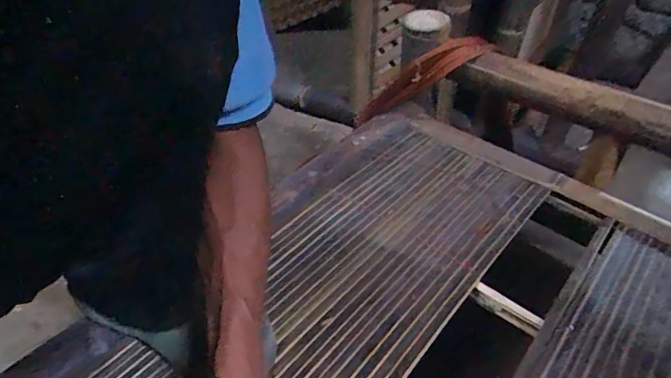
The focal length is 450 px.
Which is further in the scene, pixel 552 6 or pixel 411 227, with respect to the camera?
pixel 552 6

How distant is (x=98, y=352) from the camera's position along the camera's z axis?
17.96 inches

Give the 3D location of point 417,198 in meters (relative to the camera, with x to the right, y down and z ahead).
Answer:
(0.115, 0.013, 0.635)

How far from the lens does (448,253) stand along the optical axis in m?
0.55

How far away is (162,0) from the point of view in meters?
0.43

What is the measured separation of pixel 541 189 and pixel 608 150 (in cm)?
11.0

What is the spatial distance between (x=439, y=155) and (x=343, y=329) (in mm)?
328

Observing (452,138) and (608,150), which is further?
(452,138)

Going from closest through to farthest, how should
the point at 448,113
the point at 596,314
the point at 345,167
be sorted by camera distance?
the point at 596,314 → the point at 345,167 → the point at 448,113

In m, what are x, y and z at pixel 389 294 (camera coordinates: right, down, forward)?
(0.062, 0.120, 0.516)

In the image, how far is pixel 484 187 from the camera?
646mm

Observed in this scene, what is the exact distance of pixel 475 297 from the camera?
546mm

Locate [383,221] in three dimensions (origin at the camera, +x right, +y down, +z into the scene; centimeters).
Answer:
(6.3, 4.3, 60.1)

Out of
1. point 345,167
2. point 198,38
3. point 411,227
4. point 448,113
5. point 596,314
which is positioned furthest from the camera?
point 448,113

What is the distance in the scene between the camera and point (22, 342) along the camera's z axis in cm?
81.4

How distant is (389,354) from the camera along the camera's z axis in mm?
461

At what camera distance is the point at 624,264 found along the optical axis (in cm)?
56.1

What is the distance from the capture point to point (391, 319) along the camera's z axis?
0.49m

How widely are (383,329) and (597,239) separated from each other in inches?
13.04

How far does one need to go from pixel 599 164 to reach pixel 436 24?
12.48 inches

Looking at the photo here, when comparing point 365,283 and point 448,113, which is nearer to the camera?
point 365,283

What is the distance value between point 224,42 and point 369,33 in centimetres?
82.5

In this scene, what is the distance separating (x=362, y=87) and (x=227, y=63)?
2.713 feet
